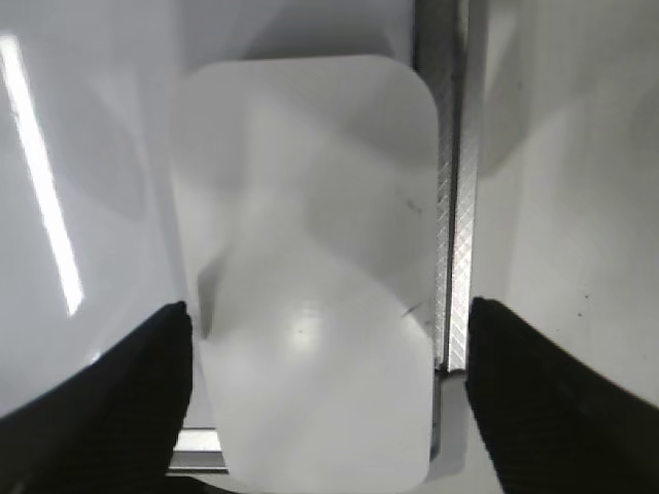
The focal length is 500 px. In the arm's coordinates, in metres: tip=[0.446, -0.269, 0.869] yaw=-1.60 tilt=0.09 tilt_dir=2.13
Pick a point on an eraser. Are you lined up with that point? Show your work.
Eraser: at (309, 278)
Where the gripper would land: (327, 324)
Error right in the image ≈ -0.004 m
Error up in the image ≈ 0.013 m
Image right, in the arm's axes = (cos(yaw), sin(yaw)) = (cos(-1.60), sin(-1.60)) = (-0.029, -1.000)
Image up, in the arm's axes = (-sin(yaw), cos(yaw)) = (1.000, -0.029)
Move = error right × image right + error up × image up = -0.004 × (-0.029, -1.000) + 0.013 × (1.000, -0.029) = (0.013, 0.004) m
Target = tip + move = (0.446, -0.269) + (0.013, 0.004) = (0.459, -0.265) m
Distance to move = √(0.013² + 0.004²) = 0.014 m
Lined up (within 0.02 m)? 0.014 < 0.02, so yes
